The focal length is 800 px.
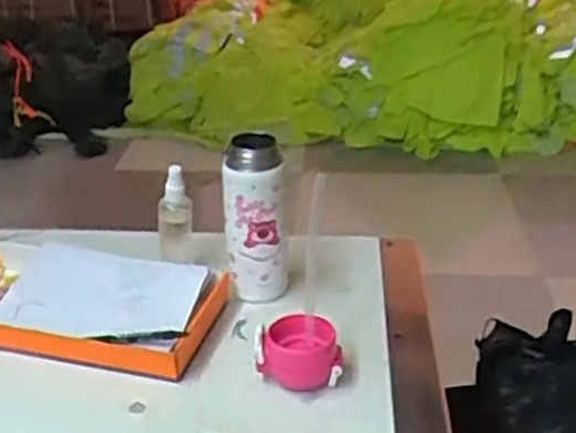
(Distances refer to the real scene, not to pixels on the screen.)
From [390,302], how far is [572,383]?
1.319ft

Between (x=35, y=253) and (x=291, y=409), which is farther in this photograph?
(x=35, y=253)

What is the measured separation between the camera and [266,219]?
866 mm

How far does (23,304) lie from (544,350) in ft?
2.716

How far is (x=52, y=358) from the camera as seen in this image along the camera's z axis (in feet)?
2.637

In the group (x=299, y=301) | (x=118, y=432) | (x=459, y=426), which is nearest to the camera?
(x=118, y=432)

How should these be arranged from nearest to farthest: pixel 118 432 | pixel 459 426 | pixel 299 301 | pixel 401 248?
pixel 118 432, pixel 299 301, pixel 401 248, pixel 459 426

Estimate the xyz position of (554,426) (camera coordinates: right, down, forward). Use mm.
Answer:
(384, 303, 1167)

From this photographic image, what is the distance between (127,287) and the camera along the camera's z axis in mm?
902

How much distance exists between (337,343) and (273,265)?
14.6 centimetres

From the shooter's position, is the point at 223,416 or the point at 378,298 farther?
the point at 378,298

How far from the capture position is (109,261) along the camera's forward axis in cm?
92.8

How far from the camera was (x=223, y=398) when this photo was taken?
75.3cm

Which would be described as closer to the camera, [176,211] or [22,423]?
[22,423]

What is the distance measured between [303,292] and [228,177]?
16.2 cm

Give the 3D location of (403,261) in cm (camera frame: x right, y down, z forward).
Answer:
(14.7, 5.7, 101.7)

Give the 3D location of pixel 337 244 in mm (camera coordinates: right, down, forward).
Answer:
(60, 35, 975)

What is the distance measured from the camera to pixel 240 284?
90.2cm

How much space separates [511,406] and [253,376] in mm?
548

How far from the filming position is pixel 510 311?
2.696 metres

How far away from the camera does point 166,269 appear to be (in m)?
0.902

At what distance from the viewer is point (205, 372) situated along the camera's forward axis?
797 mm

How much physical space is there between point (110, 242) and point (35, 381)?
31.8 centimetres
